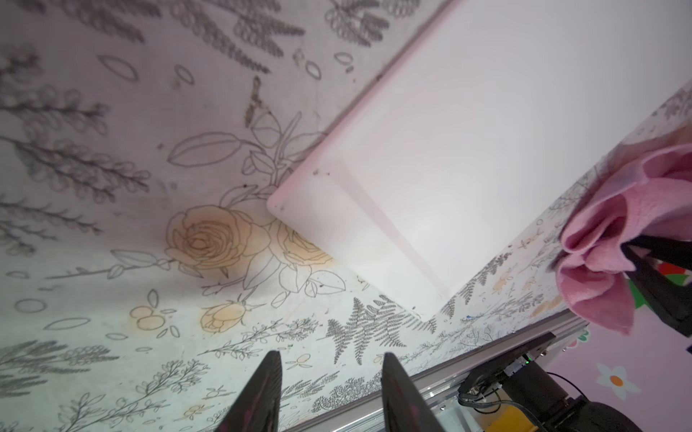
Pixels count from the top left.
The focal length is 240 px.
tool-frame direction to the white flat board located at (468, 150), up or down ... Up
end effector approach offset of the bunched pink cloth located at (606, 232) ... 5.0 in
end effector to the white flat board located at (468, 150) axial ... 2.1 in
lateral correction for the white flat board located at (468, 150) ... Right
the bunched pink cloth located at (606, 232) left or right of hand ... Right
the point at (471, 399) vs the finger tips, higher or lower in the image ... Lower
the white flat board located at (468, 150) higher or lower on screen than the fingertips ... Higher
